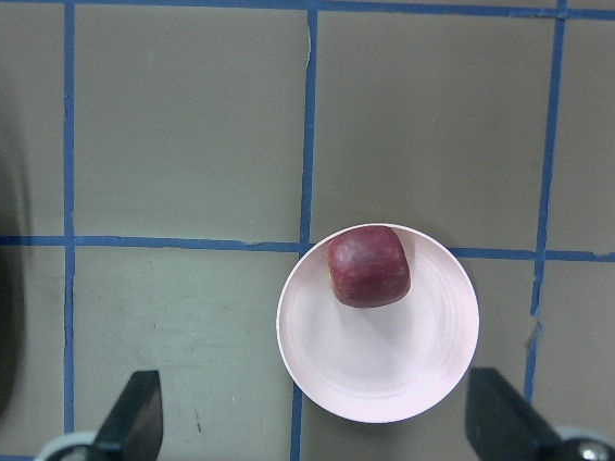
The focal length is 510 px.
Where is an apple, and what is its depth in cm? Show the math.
Position in the image: (367, 261)
Opposite edges: (359, 227), (376, 306)
Size in the image = sqrt((376 - 359)^2 + (306 - 227)^2) = 81 px
Actual size ≈ 7.5 cm
Depth = focal length * actual size / size in the image = 510 * 7.5 / 81 = 47.2 cm
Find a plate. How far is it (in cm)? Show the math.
Position in the image: (372, 364)
Opposite edges: (276, 323), (478, 323)
Size in the image = 478 - 276 = 202 px
Actual size ≈ 19.9 cm
Depth = focal length * actual size / size in the image = 510 * 19.9 / 202 = 50.2 cm
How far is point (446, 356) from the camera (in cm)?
51.4
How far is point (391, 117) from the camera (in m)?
0.508
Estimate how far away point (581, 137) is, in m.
0.508
